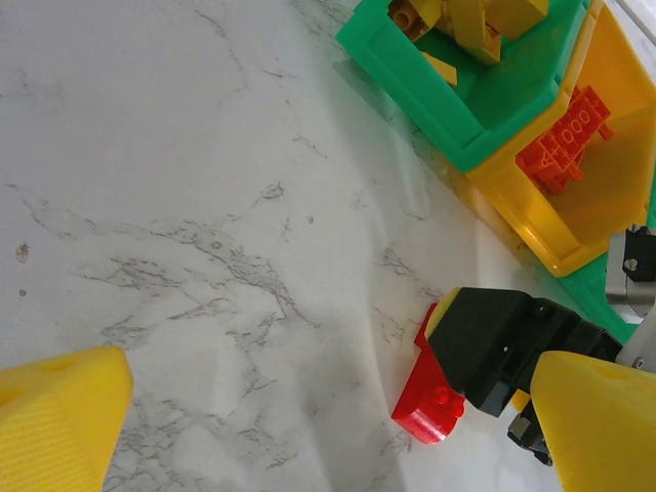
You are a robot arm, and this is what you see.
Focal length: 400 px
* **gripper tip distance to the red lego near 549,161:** 27.5 cm
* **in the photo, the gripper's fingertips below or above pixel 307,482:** above
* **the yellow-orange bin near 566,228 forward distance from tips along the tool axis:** 19.1 cm
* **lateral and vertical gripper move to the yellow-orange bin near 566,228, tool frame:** 16.8 cm to the right, 5.9 cm down
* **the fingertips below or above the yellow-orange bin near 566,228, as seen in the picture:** below
